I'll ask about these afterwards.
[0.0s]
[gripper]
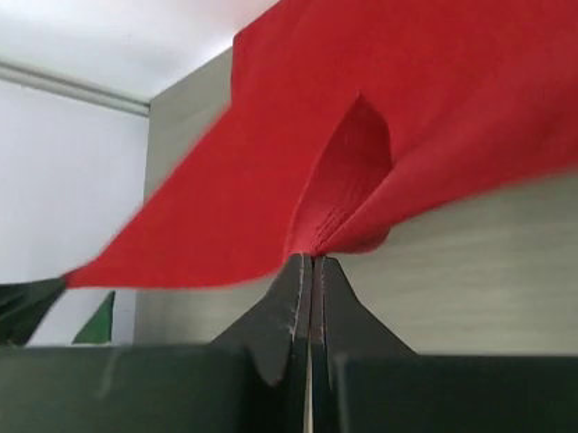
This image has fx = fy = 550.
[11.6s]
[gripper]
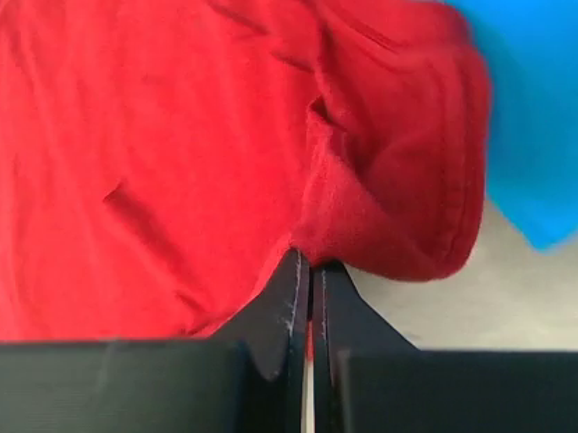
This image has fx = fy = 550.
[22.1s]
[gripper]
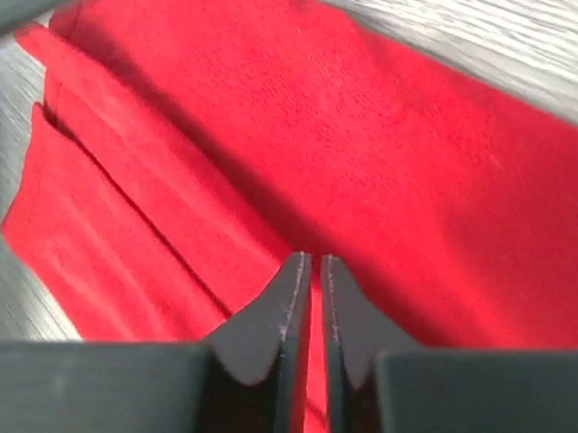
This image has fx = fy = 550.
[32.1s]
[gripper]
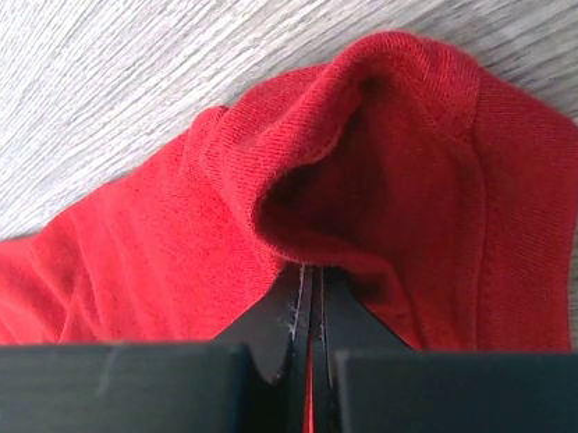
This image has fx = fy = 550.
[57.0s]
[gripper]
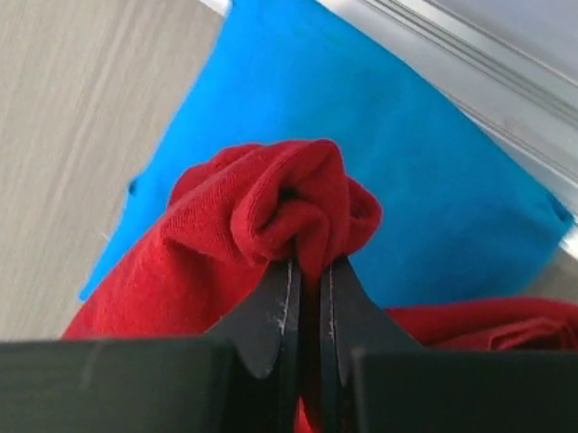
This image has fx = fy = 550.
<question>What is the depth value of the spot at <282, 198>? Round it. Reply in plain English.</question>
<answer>The z-distance from the camera to the spot at <282, 198> is 5 inches.</answer>
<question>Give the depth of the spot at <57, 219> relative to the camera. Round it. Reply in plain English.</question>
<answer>The photo places the spot at <57, 219> at a depth of 16 inches.</answer>
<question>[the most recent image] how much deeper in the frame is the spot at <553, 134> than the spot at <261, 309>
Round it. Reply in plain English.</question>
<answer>How much farther the spot at <553, 134> is than the spot at <261, 309> from the camera: 7 inches.</answer>
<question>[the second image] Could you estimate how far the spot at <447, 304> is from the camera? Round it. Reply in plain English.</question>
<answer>The z-distance from the camera to the spot at <447, 304> is 8 inches.</answer>
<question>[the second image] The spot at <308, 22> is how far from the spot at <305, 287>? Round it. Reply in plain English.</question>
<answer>From the spot at <305, 287> to the spot at <308, 22> it is 5 inches.</answer>
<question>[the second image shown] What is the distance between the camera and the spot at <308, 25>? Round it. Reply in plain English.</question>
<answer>Measured from the camera, the spot at <308, 25> is 8 inches away.</answer>
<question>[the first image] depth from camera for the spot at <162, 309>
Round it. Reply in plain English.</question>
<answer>The depth of the spot at <162, 309> is 33 inches.</answer>
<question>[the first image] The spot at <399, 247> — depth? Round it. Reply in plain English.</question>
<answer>Relative to the camera, the spot at <399, 247> sits at a depth of 19 inches.</answer>
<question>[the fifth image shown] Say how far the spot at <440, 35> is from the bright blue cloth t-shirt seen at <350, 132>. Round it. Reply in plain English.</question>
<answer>The vector from the spot at <440, 35> to the bright blue cloth t-shirt seen at <350, 132> has a length of 4 inches.</answer>
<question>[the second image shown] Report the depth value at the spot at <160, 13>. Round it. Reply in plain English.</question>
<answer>The spot at <160, 13> lies at roughly 11 inches from the camera.</answer>
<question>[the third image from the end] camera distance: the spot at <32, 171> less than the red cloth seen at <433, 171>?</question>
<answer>no</answer>
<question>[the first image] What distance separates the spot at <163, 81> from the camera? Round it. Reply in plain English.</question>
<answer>The depth of the spot at <163, 81> is 37 inches.</answer>
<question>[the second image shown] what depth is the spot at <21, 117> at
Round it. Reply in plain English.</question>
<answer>Looking through the camera, the spot at <21, 117> is about 15 inches away.</answer>
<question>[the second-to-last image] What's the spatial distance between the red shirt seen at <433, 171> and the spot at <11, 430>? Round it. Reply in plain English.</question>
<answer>The vector from the red shirt seen at <433, 171> to the spot at <11, 430> has a length of 4 inches.</answer>
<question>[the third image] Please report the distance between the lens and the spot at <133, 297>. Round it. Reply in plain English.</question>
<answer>From where the picture was taken, the spot at <133, 297> is about 12 inches away.</answer>
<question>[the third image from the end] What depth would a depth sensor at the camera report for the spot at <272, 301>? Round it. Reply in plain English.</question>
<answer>The spot at <272, 301> has a depth from the camera of 4 inches.</answer>
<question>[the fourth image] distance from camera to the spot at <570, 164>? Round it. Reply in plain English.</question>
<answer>The spot at <570, 164> has a depth from the camera of 4 inches.</answer>
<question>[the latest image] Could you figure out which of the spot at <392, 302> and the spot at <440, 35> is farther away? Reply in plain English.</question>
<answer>Comparing how far the spot at <392, 302> and the spot at <440, 35> are from the camera, the farther is the spot at <440, 35>.</answer>
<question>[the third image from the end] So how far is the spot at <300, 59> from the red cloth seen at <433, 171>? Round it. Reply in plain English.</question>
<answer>The estimated distance from the red cloth seen at <433, 171> to the spot at <300, 59> is 3 inches.</answer>
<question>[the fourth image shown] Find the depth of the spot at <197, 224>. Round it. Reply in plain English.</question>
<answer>Measured from the camera, the spot at <197, 224> is 7 inches away.</answer>
